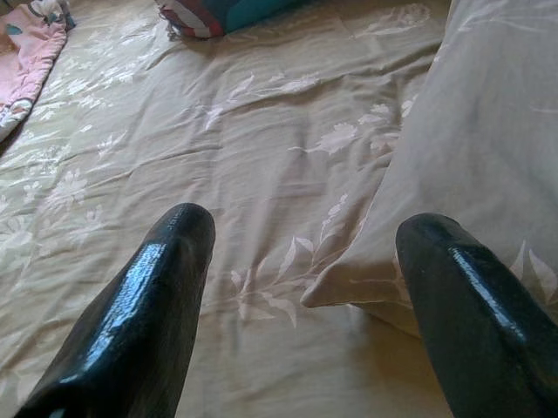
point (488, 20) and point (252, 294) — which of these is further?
point (488, 20)

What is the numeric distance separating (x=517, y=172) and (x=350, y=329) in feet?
0.654

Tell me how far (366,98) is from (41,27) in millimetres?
960

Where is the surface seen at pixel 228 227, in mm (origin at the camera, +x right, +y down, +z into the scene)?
(-68, 24, 440)

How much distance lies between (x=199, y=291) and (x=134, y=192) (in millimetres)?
480

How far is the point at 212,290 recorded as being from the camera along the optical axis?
15.22 inches

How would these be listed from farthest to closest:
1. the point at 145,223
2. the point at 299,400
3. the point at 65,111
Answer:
the point at 65,111
the point at 145,223
the point at 299,400

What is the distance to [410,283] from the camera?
9.9cm

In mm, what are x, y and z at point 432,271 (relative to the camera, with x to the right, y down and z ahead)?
(36, 15, 83)

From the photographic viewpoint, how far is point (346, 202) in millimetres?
420

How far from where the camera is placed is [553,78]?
332 millimetres

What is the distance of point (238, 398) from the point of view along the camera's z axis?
31.7cm

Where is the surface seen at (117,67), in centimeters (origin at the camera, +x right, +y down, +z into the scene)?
(-38.3, -32.9, 79.2)

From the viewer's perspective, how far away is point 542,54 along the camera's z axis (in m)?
0.359

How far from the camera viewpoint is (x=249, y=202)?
0.460 meters

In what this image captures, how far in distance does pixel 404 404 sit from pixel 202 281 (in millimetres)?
267

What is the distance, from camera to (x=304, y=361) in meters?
0.324

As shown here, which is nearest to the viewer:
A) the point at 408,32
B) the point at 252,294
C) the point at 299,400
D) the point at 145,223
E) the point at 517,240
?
the point at 517,240

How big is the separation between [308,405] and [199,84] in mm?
584

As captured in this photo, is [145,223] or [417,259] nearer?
[417,259]

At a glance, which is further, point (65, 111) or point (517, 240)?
point (65, 111)

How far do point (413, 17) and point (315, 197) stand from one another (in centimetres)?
44.7

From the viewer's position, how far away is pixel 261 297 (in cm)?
37.1
